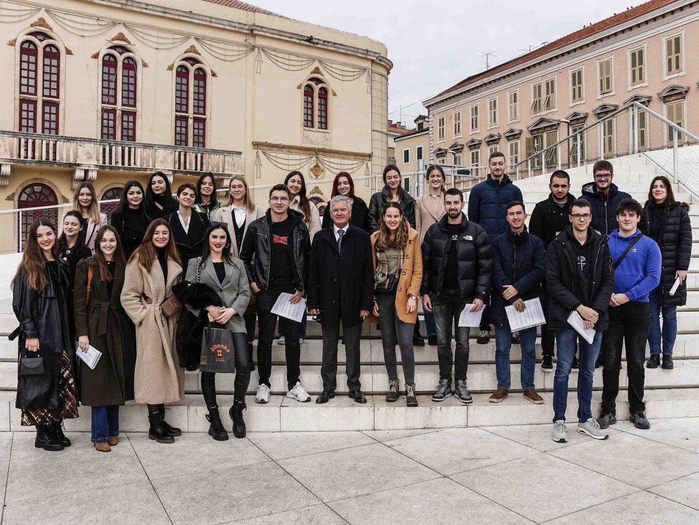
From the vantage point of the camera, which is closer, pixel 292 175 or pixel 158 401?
pixel 158 401

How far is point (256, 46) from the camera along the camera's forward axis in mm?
22060

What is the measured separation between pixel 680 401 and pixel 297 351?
365cm

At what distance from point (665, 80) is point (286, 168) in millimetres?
18394

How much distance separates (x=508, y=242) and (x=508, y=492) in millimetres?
2493

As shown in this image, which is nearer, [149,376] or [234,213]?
[149,376]

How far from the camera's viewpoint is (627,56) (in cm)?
2836

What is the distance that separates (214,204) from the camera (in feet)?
19.9

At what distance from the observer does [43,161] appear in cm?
1845

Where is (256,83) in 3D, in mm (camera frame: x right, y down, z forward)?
(-3572, -6903, 22060)

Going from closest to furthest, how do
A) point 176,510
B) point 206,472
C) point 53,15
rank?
point 176,510 → point 206,472 → point 53,15

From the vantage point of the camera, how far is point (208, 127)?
21685mm

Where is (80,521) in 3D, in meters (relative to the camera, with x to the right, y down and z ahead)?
(-1.55, 1.50, 3.31)

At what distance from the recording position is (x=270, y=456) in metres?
4.41

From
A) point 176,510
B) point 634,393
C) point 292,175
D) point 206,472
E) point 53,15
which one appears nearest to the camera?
point 176,510

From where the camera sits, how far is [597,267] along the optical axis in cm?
476

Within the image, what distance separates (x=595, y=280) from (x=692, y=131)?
25652 mm

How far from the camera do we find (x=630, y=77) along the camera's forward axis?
2825cm

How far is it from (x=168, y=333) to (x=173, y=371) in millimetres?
324

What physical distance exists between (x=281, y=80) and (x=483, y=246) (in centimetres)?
1899

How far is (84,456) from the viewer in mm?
4452

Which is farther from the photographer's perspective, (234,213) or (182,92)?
(182,92)

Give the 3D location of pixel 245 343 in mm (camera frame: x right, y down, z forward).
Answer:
(-900, 703, 4957)
